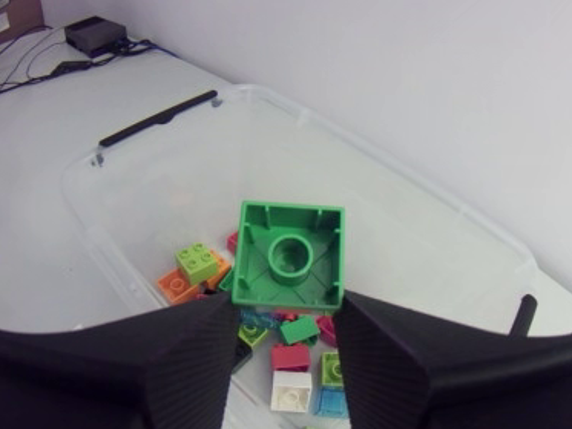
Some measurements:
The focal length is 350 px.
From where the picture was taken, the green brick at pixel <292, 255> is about 11 cm away.
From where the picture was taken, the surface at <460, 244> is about 22 cm away.
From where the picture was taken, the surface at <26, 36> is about 92 cm away.
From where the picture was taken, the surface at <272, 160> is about 31 cm away.
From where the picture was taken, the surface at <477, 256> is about 21 cm away.
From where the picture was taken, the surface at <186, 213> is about 32 cm away.
